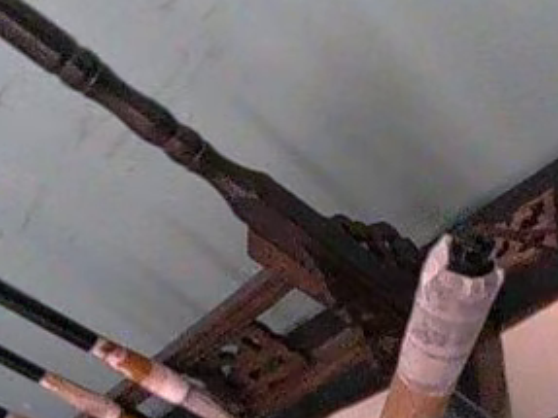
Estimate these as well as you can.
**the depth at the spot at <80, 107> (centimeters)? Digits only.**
41

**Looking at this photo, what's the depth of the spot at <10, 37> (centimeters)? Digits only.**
24

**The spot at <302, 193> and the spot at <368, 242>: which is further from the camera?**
spot at <302, 193>

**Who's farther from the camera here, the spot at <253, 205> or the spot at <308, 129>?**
spot at <308, 129>

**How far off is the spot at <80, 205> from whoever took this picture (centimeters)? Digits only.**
46

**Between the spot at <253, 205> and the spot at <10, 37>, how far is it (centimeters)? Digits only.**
9

